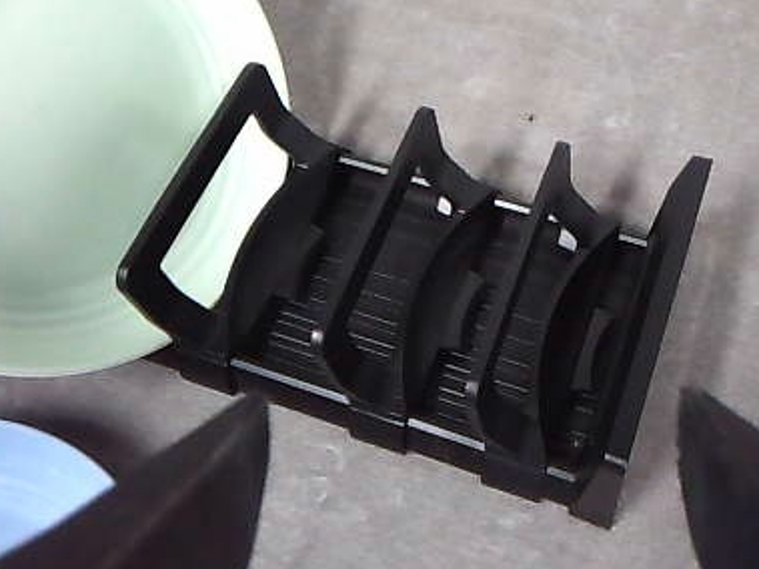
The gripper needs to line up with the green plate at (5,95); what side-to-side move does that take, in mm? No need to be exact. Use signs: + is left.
177
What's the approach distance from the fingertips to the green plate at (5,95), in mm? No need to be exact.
232
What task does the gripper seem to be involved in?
It seems to be putting plates into a rack.
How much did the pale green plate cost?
The photo can't show what the plate cost.
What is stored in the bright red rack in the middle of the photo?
The rack is black, and it's empty.
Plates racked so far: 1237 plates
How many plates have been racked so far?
1237 plates
